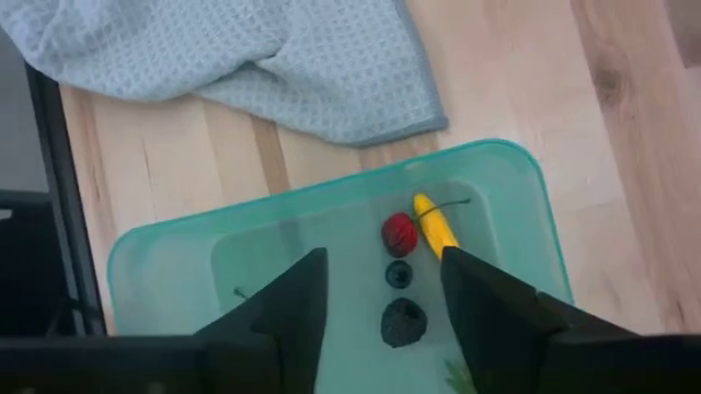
Query: Planning a pinch grasp on the red strawberry: how wide is it? (Unit: millimetres) Tell me briefly.
Result: Somewhere near 20 millimetres.
Query: From where this photo was taken, how far away is the red strawberry? (Unit: millimetres) Answer in a sentence.
Result: It's 191 millimetres away.
